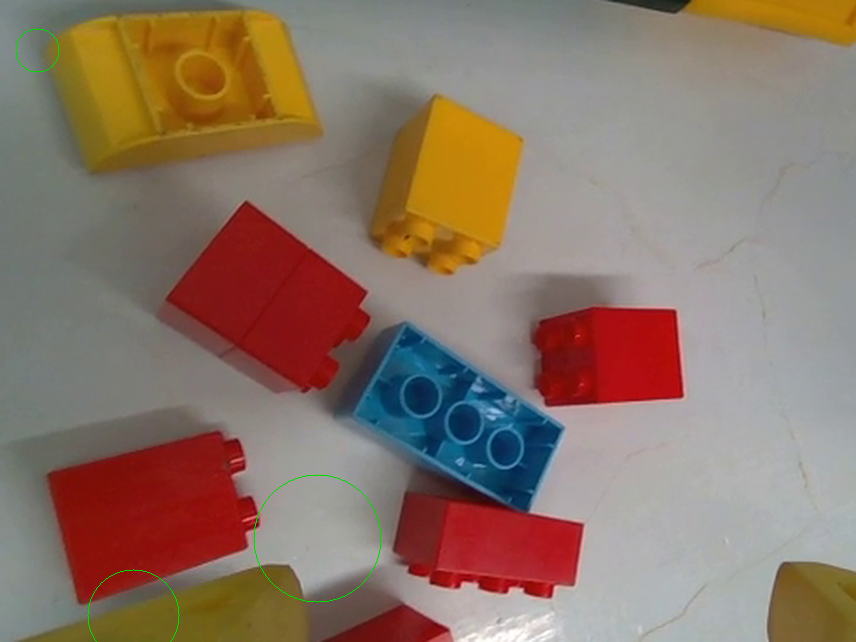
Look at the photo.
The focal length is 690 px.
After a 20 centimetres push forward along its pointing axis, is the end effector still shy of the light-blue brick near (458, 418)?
No
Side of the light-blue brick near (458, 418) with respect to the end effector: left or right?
Left
